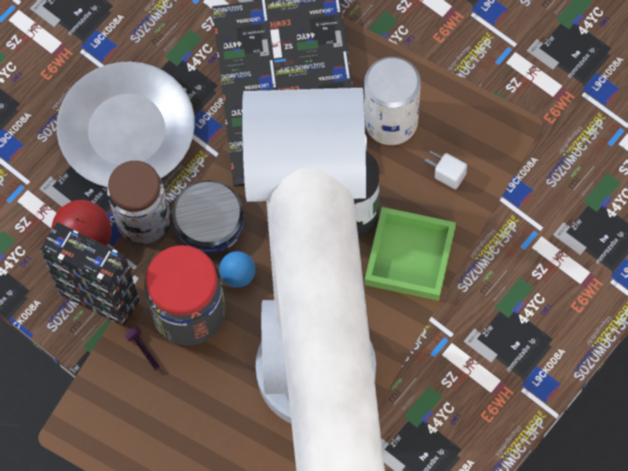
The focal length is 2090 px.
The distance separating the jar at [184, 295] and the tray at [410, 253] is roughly 30 centimeters.
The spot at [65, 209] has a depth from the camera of 248 centimeters.
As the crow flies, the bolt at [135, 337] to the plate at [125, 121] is 28 centimeters.
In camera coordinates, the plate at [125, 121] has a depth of 258 centimeters.
